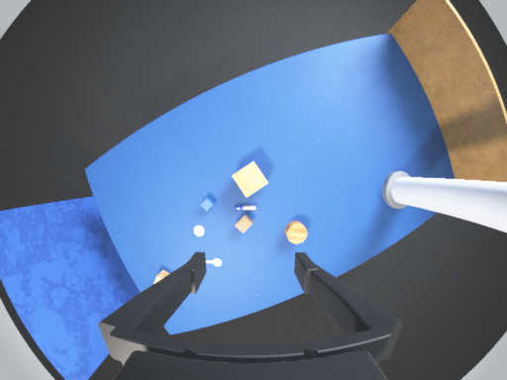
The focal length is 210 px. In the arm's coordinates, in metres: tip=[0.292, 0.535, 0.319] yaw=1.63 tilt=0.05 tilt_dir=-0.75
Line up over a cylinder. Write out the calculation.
Cylinder: at (295, 232)
Spot straight below the gripper: (255, 205)
Offset right in the image ≈ 0.083 m
Offset up in the image ≈ -0.051 m
Image right, in the arm's axes = (cos(yaw), sin(yaw)) = (cos(1.63), sin(1.63)) = (-0.059, 0.998)
Image up, in the arm's axes = (-sin(yaw), cos(yaw)) = (-0.998, -0.059)
Move = offset right × image right + offset up × image up = 0.083 × (-0.059, 0.998) + (-0.051) × (-0.998, -0.059) = (0.046, 0.086) m
Goal = tip + move = (0.292, 0.535) + (0.046, 0.086) = (0.338, 0.621) m
Distance to move = √(0.046² + 0.086²) = 0.098 m
Already lined up (within 0.02 m)? 0.098 ≥ 0.02, so no
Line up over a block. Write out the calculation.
Block: at (244, 224)
Spot straight below the gripper: (255, 205)
Offset right in the image ≈ -0.022 m
Offset up in the image ≈ -0.036 m
Image right, in the arm's axes = (cos(yaw), sin(yaw)) = (cos(1.63), sin(1.63)) = (-0.059, 0.998)
Image up, in the arm's axes = (-sin(yaw), cos(yaw)) = (-0.998, -0.059)
Move = offset right × image right + offset up × image up = -0.022 × (-0.059, 0.998) + (-0.036) × (-0.998, -0.059) = (0.037, -0.020) m
Goal = tip + move = (0.292, 0.535) + (0.037, -0.020) = (0.329, 0.515) m
Distance to move = √(0.037² + (-0.020)²) = 0.042 m
Already lined up (within 0.02 m)? 0.042 ≥ 0.02, so no
